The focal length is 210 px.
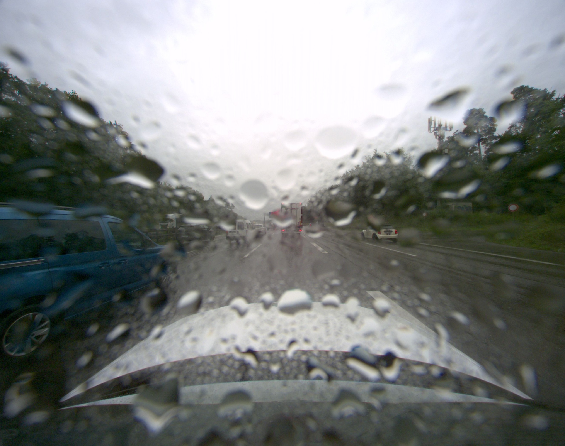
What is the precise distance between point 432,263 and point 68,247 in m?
9.62

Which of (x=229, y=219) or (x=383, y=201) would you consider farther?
(x=383, y=201)

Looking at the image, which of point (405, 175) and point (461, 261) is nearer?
point (461, 261)

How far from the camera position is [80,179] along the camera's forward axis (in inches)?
1838

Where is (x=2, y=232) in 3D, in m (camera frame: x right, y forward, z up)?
(-3.04, 2.26, -0.11)

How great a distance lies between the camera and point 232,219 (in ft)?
54.4

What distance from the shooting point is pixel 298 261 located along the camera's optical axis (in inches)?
990

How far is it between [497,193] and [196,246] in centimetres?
4836

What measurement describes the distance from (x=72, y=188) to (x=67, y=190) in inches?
34.6

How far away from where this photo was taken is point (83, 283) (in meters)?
3.04

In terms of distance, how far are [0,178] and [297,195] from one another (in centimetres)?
4959

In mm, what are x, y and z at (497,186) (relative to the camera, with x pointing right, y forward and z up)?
(37320, 37344, 6099)

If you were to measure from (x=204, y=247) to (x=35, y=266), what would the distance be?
37.8 feet

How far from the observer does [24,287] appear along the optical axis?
240cm

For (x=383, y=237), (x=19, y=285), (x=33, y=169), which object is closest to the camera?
(x=19, y=285)

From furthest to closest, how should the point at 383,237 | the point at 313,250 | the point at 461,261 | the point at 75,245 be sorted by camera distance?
the point at 313,250, the point at 383,237, the point at 461,261, the point at 75,245

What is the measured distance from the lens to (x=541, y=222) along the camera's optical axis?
46.3 feet

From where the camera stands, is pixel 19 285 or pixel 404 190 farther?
pixel 404 190

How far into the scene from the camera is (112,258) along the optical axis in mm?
3552

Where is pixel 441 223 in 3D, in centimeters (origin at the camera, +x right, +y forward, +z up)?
(2283, 3114, -25)

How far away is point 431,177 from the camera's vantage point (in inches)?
2102

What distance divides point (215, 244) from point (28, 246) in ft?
46.1

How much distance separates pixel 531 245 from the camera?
11.7 m
